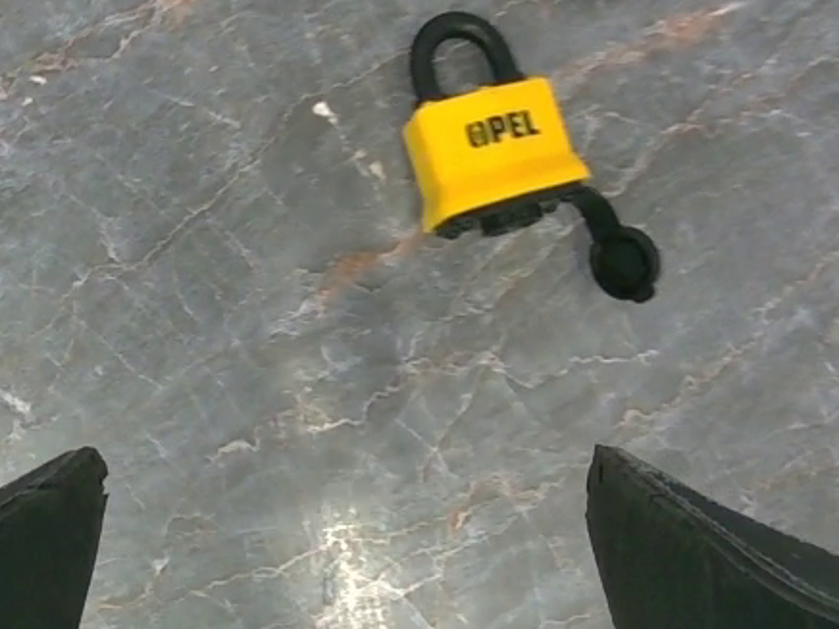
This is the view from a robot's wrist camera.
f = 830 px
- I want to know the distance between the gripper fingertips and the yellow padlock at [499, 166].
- The yellow padlock at [499, 166] is 0.125 m away.
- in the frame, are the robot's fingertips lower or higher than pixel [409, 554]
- The robot's fingertips are higher in the frame.
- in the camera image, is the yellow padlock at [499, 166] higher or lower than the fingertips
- In the camera image, the yellow padlock at [499, 166] appears higher than the fingertips.
